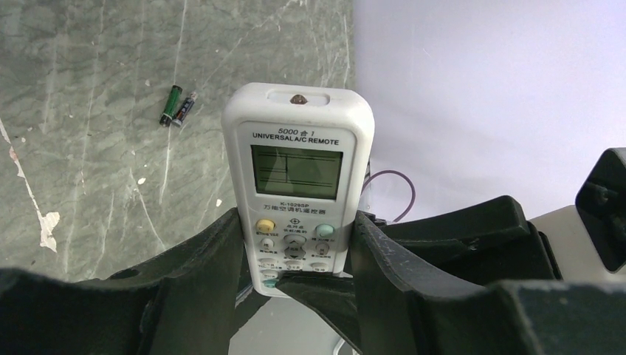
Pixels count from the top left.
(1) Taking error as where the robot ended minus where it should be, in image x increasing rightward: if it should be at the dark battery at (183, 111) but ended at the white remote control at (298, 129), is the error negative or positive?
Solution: positive
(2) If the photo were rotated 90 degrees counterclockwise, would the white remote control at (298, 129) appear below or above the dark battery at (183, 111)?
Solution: above
